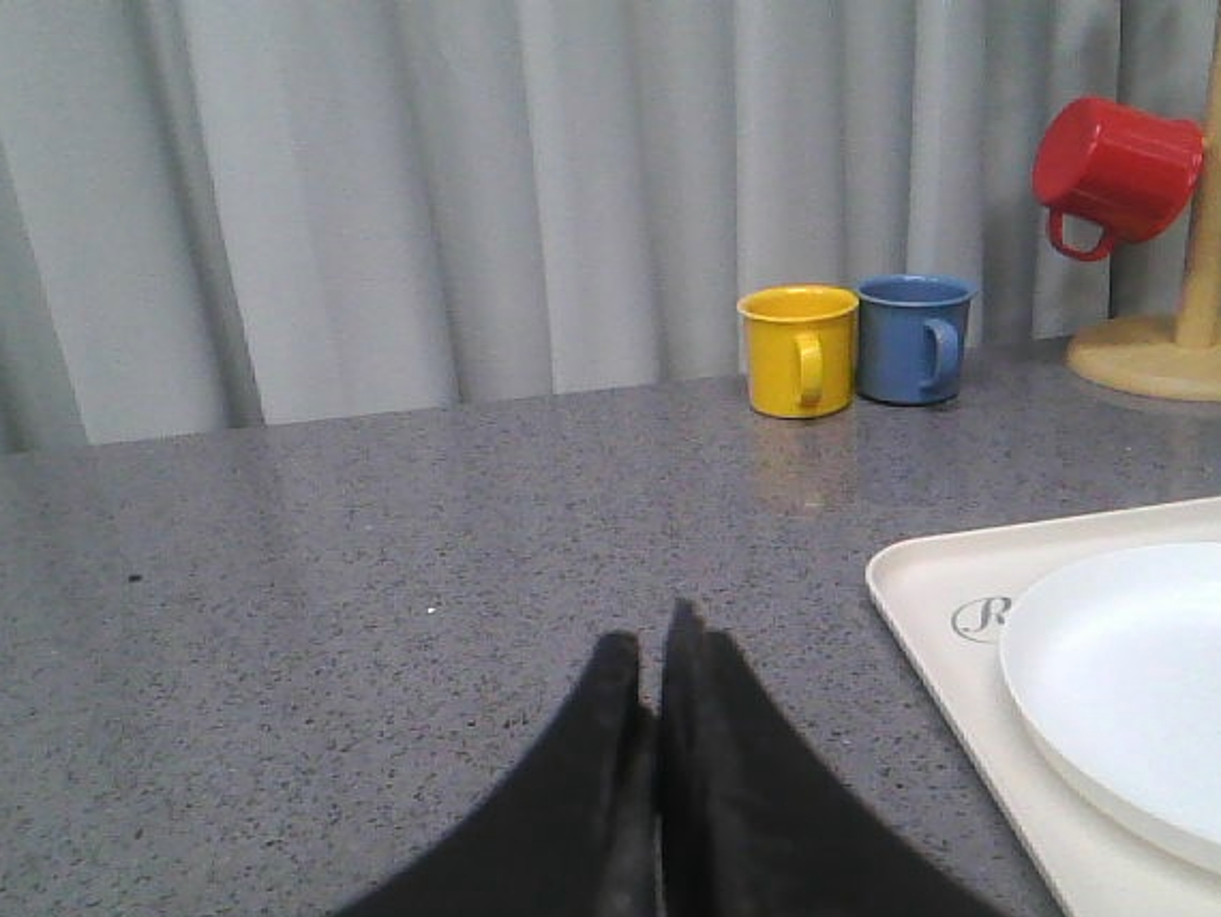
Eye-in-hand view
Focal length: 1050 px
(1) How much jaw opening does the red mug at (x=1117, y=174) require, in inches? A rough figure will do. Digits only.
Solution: 4
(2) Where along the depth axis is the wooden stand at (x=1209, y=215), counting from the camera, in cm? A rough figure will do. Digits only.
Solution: 66
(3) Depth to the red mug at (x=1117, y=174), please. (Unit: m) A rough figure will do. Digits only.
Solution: 0.61
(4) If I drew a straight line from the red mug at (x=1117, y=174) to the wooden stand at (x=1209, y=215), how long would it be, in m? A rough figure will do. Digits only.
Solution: 0.09
